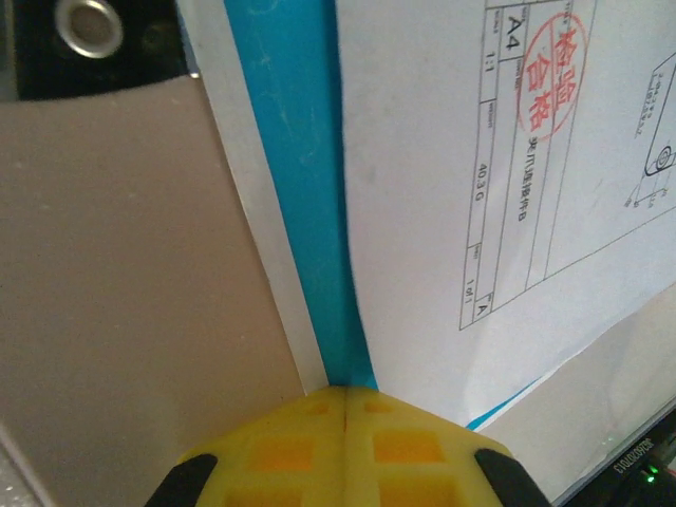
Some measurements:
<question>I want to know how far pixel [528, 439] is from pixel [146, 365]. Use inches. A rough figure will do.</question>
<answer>~6 inches</answer>
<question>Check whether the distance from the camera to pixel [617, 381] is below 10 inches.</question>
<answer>yes</answer>
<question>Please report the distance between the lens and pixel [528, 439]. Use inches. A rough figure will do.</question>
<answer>~7 inches</answer>
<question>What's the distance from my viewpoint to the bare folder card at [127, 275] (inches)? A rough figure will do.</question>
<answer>~2 inches</answer>
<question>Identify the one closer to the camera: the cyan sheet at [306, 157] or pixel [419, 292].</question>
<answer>the cyan sheet at [306, 157]</answer>
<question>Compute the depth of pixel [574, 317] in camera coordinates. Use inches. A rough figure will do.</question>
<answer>~6 inches</answer>
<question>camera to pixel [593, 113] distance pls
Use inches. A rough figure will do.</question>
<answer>~4 inches</answer>
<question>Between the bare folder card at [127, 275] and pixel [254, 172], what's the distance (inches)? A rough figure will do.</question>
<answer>~1 inch</answer>
